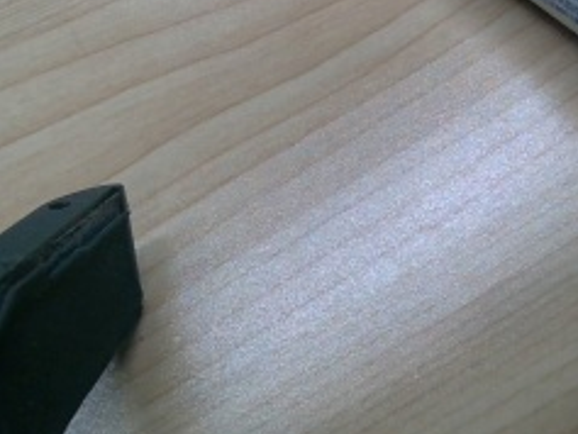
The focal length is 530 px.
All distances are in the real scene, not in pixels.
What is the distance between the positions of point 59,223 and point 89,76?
2.31 inches

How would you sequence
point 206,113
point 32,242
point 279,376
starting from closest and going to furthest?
point 32,242
point 279,376
point 206,113

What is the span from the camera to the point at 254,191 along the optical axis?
0.353 feet

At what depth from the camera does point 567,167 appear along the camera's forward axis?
10.3cm

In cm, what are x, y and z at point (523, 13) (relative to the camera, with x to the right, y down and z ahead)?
(5.6, -4.9, 11.9)

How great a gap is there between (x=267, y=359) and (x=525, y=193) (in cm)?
6.0

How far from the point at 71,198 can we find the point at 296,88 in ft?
0.177

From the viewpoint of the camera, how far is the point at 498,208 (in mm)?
101

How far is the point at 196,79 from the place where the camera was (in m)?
0.119

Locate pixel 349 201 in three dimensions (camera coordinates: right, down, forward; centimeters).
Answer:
(1.2, -0.3, 10.5)

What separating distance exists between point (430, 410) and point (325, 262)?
0.032 m

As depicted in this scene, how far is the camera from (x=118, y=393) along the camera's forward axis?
0.095 m

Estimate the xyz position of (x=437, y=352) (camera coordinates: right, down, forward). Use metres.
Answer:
(0.027, 0.024, 0.092)

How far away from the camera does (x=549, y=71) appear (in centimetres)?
11.2

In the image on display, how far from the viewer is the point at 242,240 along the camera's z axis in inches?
4.09

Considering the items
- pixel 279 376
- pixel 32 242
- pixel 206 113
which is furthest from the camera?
pixel 206 113

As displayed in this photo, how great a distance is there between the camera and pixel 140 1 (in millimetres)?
129

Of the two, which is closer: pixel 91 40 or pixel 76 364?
pixel 76 364

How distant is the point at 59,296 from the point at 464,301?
66 mm

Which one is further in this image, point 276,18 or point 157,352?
point 276,18

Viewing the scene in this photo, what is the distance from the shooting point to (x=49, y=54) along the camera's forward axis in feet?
0.412

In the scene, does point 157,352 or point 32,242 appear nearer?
point 32,242
